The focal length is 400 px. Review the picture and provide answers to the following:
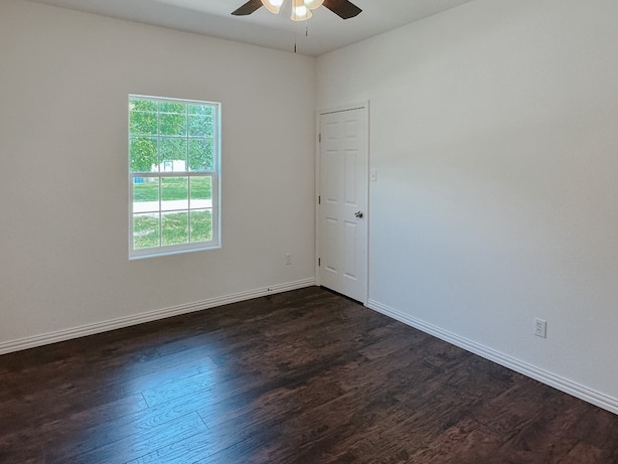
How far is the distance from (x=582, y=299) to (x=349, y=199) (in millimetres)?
2322

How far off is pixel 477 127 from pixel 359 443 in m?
2.34

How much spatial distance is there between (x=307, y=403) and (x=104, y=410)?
1.21 m

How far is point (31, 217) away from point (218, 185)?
1.62 meters

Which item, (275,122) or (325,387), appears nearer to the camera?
(325,387)

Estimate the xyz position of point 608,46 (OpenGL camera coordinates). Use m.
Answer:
(1.74, 1.08, -2.35)

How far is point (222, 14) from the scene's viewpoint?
3.31m

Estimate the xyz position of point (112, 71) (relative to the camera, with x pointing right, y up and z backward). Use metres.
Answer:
(-1.66, 1.35, -3.39)

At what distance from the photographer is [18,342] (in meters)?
3.18

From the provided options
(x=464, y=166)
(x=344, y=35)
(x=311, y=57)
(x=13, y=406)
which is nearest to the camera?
(x=13, y=406)

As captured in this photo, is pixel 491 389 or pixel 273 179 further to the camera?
pixel 273 179

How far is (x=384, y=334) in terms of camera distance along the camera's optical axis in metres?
3.50

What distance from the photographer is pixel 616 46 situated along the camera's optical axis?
91.3 inches

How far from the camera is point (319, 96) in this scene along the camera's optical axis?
4.61 metres

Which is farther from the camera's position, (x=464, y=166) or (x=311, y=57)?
(x=311, y=57)

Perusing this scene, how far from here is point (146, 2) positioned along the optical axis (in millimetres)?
3073

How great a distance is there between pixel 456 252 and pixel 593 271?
97 cm

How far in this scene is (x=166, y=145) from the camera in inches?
149

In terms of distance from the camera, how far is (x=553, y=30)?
8.45 ft

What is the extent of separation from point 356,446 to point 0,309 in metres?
2.86

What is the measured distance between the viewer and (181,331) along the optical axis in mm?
3548

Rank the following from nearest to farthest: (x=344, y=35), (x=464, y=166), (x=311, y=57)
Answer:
1. (x=464, y=166)
2. (x=344, y=35)
3. (x=311, y=57)

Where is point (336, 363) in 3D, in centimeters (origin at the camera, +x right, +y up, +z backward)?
(20, -97, -298)
